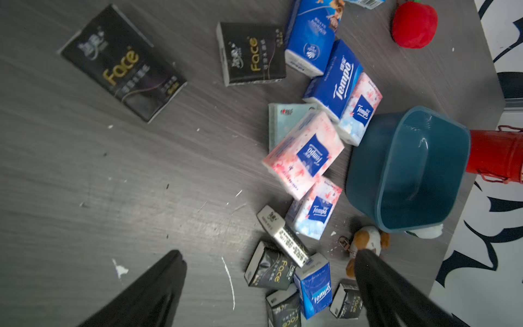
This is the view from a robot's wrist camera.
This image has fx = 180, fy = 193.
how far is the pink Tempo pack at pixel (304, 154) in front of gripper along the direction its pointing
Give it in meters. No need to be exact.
0.09 meters from the fingertips.
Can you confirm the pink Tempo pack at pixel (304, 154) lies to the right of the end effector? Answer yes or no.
Yes
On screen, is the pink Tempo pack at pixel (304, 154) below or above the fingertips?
The pink Tempo pack at pixel (304, 154) appears above the fingertips in the picture.
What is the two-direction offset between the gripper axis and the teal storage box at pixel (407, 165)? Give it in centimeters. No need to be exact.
Shift 27 centimeters to the right and 8 centimeters down.
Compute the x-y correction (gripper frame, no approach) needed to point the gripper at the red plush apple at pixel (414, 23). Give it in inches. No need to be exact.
Aligning the claw with the red plush apple at pixel (414, 23) in the gripper's frame takes 8 inches to the right and 5 inches up.
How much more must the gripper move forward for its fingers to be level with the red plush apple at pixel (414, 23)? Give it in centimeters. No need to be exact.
Estimated 24 centimeters.
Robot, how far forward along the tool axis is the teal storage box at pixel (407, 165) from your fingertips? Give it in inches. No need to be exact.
Still 10 inches.
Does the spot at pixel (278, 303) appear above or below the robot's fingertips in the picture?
The spot at pixel (278, 303) appears below the robot's fingertips in the picture.
